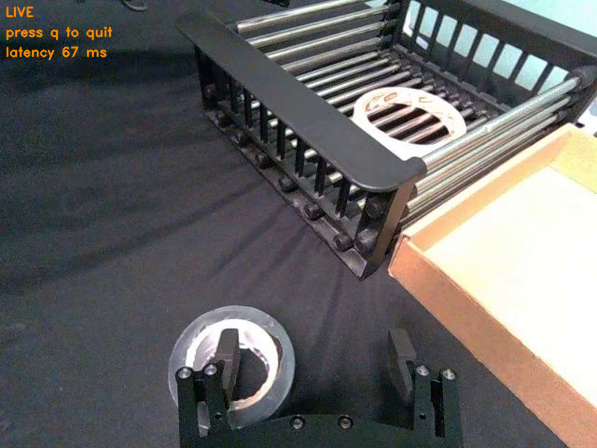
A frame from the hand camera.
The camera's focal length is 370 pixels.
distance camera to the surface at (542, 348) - 210mm
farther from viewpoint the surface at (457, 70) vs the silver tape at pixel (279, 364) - the surface at (457, 70)
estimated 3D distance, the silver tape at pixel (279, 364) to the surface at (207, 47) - 206mm
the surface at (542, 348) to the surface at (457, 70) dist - 315mm
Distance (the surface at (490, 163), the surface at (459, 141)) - 67mm
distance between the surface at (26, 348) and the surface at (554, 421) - 276mm
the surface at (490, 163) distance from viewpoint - 254mm
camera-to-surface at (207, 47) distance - 245mm
